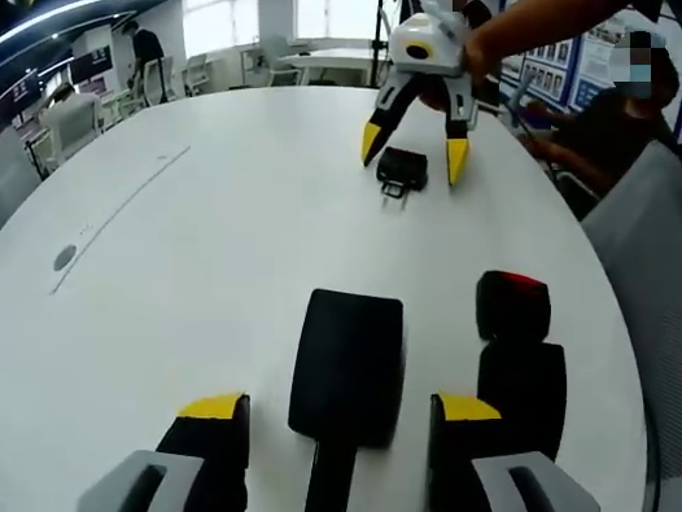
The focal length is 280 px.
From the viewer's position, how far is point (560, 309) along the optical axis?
0.17 m

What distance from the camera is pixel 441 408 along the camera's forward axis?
0.09 meters

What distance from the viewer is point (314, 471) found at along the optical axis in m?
0.09

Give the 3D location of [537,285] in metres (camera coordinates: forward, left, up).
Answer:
(0.145, -0.128, -0.019)

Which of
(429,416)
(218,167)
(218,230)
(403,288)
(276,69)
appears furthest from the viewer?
(276,69)

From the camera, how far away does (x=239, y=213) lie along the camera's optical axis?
238mm

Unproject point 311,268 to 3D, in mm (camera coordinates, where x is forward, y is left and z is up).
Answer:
(193, 20, -9)

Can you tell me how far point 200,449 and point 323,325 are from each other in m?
0.08

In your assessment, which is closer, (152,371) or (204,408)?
(204,408)

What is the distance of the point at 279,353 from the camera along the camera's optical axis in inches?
5.81

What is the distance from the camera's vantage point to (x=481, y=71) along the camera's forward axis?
0.766ft

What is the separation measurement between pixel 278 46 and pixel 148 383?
2593 mm

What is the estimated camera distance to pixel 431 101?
0.29 metres

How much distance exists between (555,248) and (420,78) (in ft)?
0.77

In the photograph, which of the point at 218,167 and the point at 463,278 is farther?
the point at 218,167

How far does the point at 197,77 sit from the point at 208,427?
14.637 ft

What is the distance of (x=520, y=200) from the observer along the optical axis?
27.0 cm

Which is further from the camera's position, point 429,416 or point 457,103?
point 457,103

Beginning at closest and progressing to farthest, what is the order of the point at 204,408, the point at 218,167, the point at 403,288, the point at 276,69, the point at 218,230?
the point at 204,408 → the point at 403,288 → the point at 218,230 → the point at 218,167 → the point at 276,69

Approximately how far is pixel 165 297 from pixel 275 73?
2201 mm

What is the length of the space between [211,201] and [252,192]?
0.140 ft

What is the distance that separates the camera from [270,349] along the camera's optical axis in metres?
0.15

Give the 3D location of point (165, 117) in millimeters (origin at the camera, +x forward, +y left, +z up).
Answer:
(542, 454, 366)
